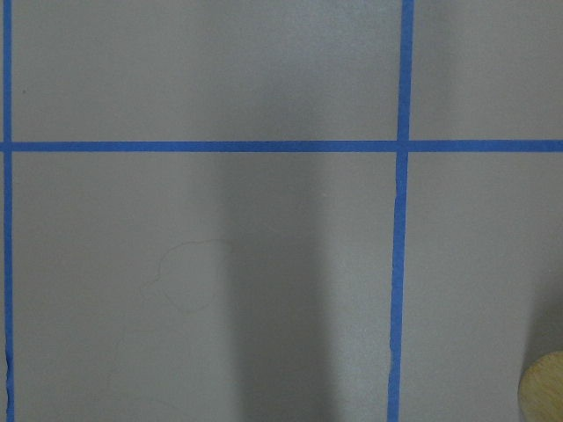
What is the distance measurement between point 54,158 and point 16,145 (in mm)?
47

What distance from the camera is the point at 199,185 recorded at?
0.389m

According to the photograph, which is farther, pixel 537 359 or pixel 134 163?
pixel 134 163

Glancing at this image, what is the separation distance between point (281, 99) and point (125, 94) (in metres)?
0.155

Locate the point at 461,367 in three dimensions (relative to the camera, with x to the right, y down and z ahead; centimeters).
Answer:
(15.6, 13.8, 35.5)

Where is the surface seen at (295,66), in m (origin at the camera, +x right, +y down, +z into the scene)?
(0.011, -0.130, 0.368)

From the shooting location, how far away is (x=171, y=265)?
398mm

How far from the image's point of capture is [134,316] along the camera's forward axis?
407mm

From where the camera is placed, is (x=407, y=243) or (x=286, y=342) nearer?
(x=407, y=243)

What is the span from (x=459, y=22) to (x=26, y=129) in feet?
1.398

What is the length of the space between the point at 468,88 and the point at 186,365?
363 millimetres

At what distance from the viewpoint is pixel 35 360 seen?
1.410ft

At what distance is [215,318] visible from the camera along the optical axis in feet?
1.289

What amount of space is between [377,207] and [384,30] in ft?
0.504

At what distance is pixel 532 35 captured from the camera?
333 mm

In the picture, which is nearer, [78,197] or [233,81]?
[233,81]

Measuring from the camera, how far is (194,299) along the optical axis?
0.396m

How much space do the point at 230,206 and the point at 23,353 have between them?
0.280 metres

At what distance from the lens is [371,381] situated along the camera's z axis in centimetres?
37.0

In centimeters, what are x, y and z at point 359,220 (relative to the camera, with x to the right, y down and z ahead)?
(6.9, 0.9, 36.5)

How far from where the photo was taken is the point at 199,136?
1.268 ft
